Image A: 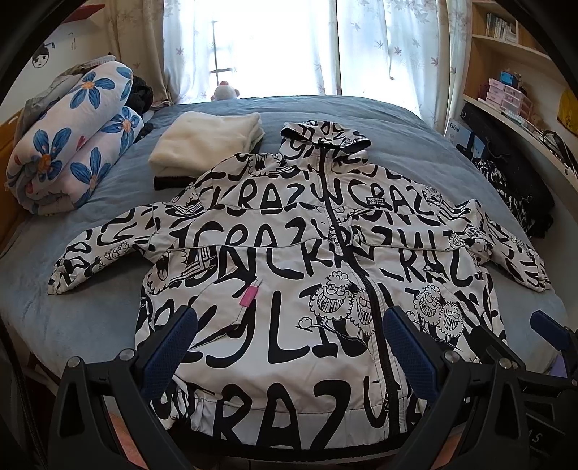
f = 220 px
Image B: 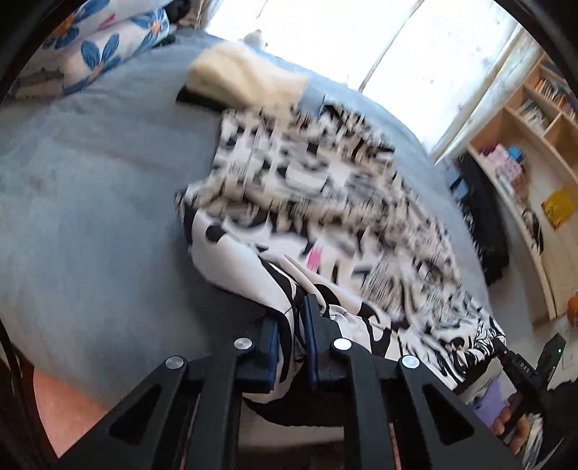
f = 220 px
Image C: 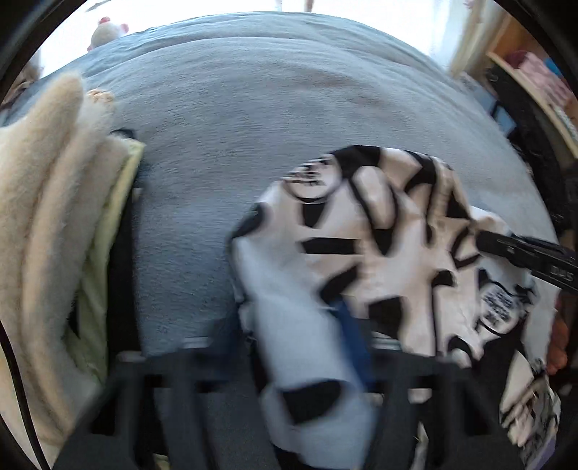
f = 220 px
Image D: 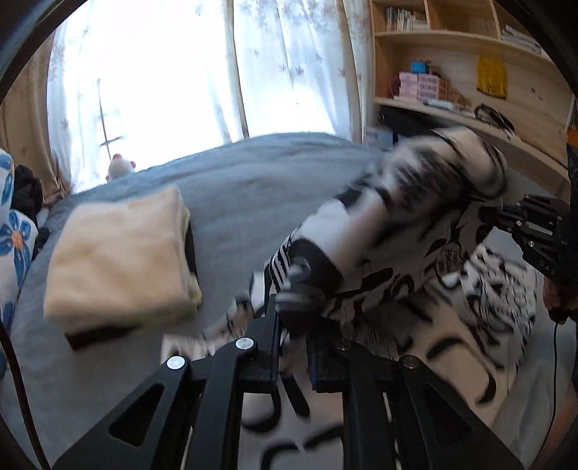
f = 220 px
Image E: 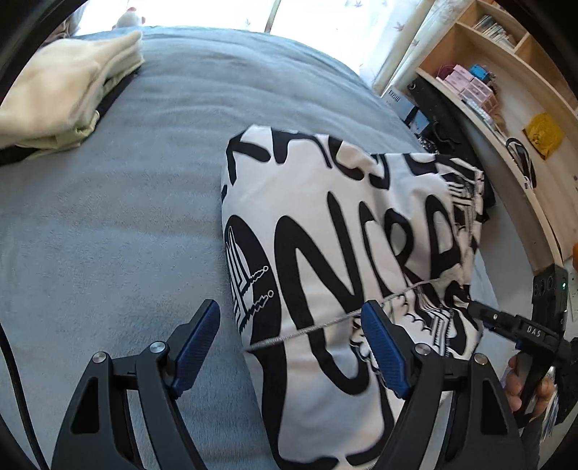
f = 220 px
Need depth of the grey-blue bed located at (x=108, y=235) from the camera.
0.151m
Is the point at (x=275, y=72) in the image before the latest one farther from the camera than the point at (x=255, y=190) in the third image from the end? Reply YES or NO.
YES
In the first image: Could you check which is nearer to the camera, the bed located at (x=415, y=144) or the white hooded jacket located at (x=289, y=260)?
the white hooded jacket
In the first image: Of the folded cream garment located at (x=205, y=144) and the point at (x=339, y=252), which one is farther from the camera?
the folded cream garment located at (x=205, y=144)
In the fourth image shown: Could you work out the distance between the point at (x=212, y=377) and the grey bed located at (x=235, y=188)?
0.595m
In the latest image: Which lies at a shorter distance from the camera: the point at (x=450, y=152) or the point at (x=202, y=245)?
the point at (x=202, y=245)
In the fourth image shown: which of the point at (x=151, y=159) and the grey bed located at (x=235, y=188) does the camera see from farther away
the point at (x=151, y=159)
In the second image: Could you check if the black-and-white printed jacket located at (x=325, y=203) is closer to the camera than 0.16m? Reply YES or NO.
NO
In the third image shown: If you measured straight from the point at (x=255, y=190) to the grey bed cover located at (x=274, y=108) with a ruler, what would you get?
0.081m
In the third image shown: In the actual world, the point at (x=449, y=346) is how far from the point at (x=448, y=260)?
0.067m
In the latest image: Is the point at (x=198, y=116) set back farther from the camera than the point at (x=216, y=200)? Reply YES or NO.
YES
